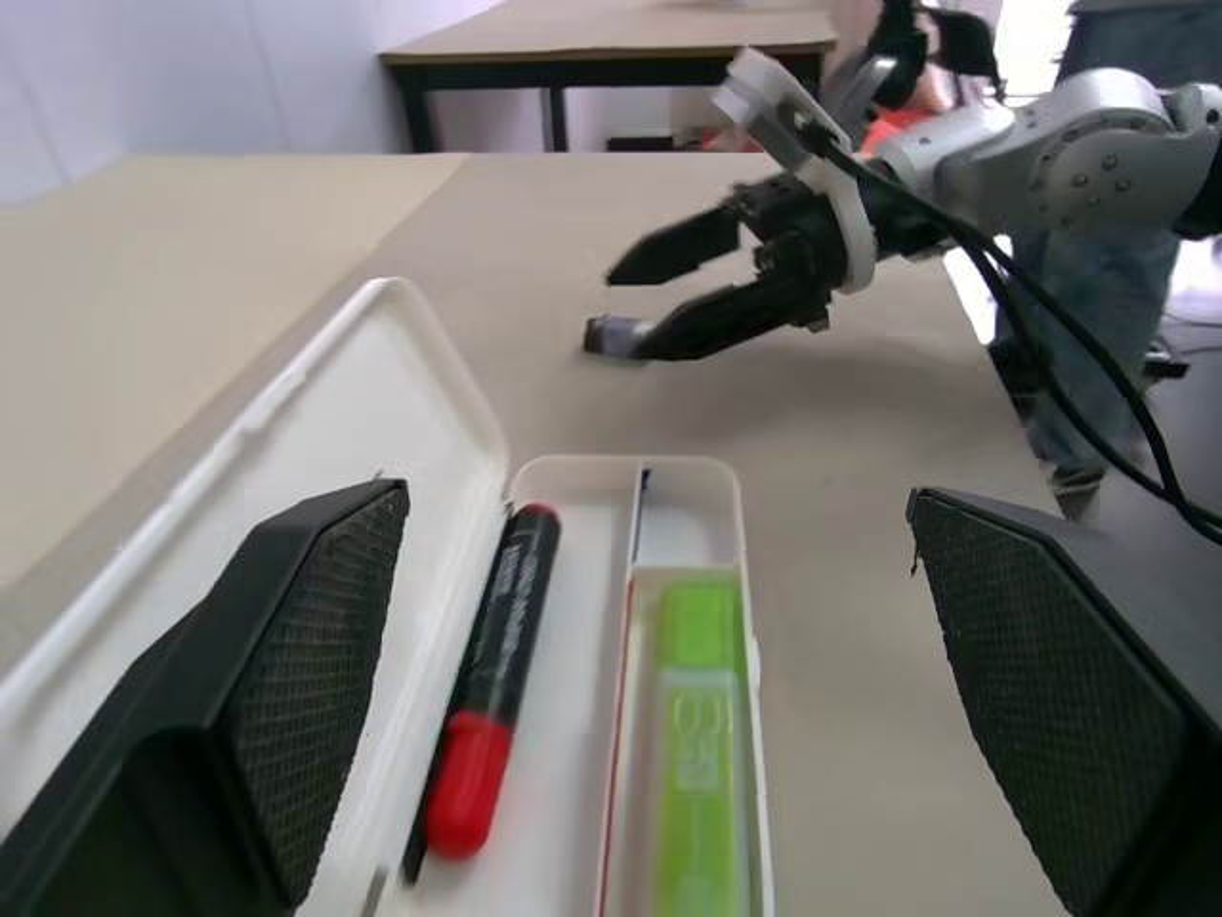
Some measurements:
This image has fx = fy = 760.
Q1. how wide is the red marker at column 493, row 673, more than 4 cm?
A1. No

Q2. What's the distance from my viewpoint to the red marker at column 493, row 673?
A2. It's roughly 22 cm from the lens.

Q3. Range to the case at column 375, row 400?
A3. Around 23 cm.

